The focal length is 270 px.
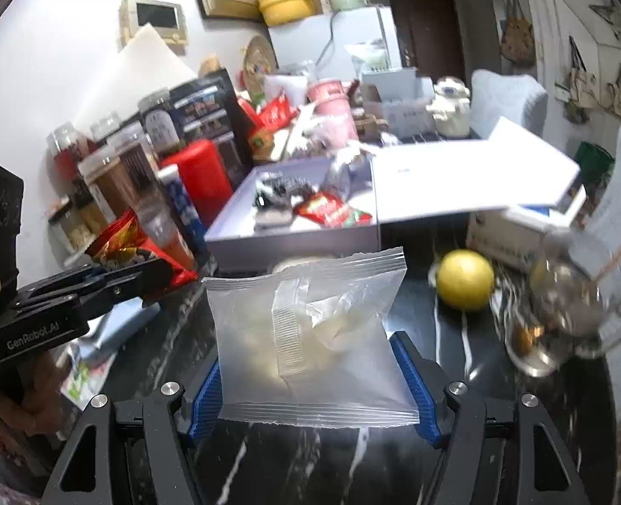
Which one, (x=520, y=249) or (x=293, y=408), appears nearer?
(x=293, y=408)

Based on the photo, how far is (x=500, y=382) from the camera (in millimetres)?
165

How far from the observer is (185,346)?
0.274 m

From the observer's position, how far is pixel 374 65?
0.600 m

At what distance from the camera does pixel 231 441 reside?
181 mm

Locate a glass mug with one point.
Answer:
[579, 305]

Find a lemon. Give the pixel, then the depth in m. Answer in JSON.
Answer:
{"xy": [465, 279], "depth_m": 0.204}

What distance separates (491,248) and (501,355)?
134 mm

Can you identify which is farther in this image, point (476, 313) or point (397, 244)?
point (397, 244)

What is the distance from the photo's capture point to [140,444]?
0.179 meters

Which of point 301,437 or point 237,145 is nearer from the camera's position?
point 301,437

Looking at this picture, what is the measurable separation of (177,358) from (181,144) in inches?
12.89

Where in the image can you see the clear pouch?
(312, 335)

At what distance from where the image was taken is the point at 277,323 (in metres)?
0.096

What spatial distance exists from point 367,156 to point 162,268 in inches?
14.01

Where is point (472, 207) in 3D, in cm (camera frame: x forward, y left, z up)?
(23.7, -16.9, 4.8)

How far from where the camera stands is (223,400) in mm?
86

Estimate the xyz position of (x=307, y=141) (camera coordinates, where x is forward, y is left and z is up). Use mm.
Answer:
(478, 7, 212)

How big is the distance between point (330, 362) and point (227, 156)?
0.479 meters

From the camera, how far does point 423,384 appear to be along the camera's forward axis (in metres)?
0.073
